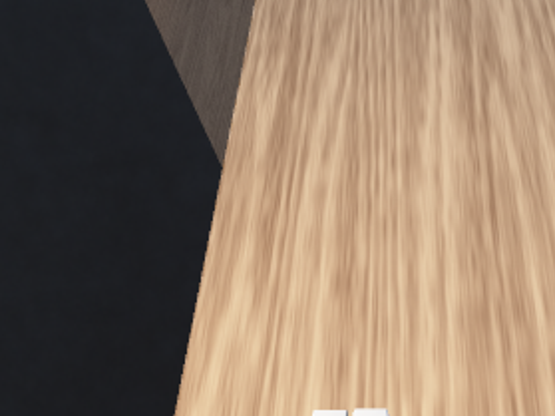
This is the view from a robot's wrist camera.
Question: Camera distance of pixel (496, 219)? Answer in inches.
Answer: 16.3 inches

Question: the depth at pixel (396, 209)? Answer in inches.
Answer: 17.2 inches

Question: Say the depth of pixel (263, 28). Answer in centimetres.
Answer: 59.3 centimetres

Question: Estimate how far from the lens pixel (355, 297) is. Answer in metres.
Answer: 0.407 metres

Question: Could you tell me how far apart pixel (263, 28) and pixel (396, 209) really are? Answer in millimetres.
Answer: 200 millimetres

